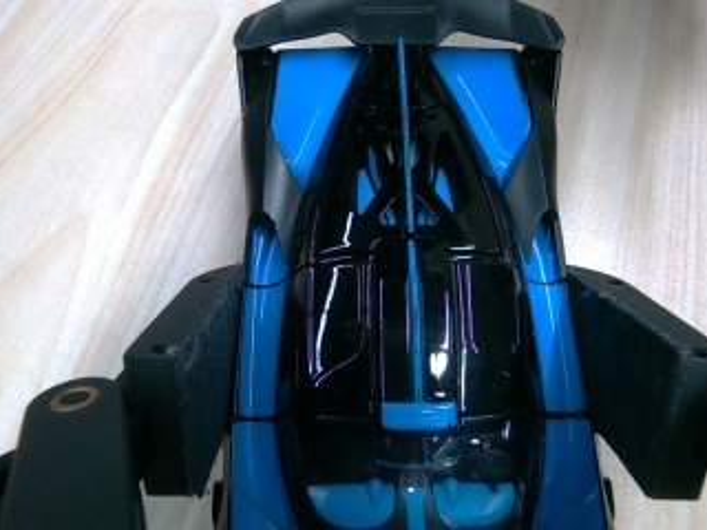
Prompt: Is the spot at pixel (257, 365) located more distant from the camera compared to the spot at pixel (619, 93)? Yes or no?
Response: no

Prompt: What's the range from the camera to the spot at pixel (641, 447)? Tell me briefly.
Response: Maybe 2.7 inches.

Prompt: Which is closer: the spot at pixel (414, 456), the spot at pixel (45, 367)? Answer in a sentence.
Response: I'd say the spot at pixel (414, 456).

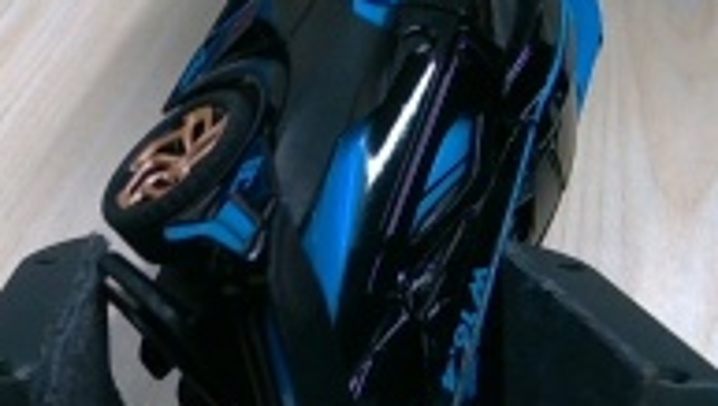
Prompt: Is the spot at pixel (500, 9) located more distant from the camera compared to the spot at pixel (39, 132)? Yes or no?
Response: no

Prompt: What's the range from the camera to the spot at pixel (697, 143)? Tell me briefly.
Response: Maybe 7.0 inches.

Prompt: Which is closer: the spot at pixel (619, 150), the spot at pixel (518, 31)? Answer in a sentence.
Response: I'd say the spot at pixel (518, 31).

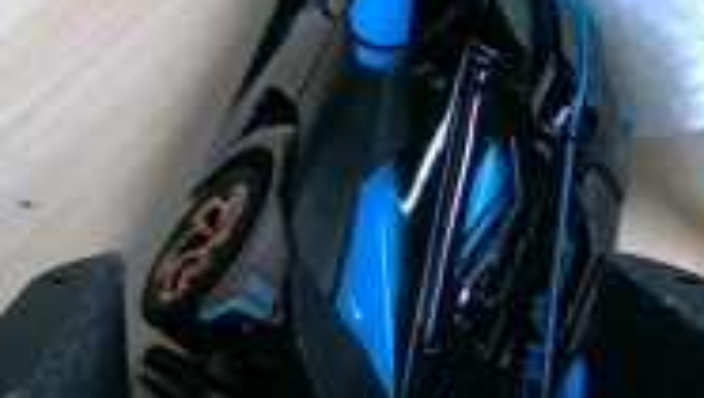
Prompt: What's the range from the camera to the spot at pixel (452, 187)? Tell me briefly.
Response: Maybe 3.5 inches.

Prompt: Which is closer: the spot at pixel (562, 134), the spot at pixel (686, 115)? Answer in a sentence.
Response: I'd say the spot at pixel (562, 134).

